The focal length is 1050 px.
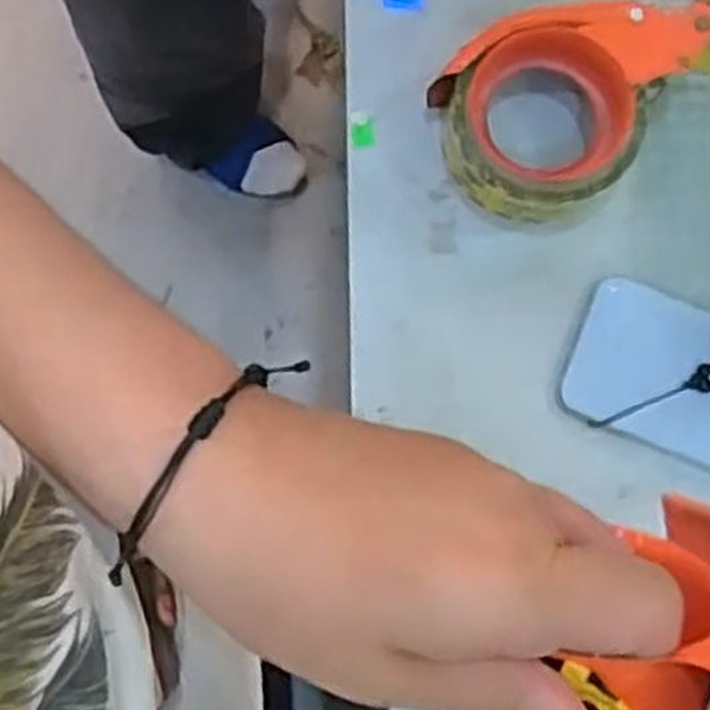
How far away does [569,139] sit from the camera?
1.852ft

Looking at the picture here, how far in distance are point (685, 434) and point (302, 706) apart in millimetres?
818

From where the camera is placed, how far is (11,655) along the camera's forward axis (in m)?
0.218

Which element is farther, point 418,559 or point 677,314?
point 677,314

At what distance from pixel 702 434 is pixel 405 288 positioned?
0.544ft

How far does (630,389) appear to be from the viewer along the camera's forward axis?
538 mm

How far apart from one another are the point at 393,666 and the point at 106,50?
0.753 meters

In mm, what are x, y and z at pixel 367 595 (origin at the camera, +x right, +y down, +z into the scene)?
(3, 55, 246)

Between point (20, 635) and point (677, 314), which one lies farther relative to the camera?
point (677, 314)

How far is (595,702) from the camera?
0.880ft

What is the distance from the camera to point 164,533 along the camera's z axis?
0.826 ft

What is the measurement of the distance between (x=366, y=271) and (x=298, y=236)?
0.745 metres

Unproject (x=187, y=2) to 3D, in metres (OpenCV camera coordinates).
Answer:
(-0.128, -0.271, 0.777)

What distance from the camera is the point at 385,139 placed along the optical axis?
1.826ft

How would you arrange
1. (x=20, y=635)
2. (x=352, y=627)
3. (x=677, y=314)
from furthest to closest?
(x=677, y=314) > (x=352, y=627) > (x=20, y=635)

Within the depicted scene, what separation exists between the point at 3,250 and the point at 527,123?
35.7 cm

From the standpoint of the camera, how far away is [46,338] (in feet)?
0.850

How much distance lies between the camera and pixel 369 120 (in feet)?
1.825

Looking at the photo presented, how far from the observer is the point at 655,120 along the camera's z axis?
1.865 ft

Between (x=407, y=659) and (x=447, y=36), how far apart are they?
40.0 centimetres

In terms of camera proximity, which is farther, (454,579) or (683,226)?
(683,226)

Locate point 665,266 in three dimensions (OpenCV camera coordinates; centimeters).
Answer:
(16.1, -4.7, 55.0)

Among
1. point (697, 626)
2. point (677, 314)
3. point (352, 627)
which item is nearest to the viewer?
point (352, 627)
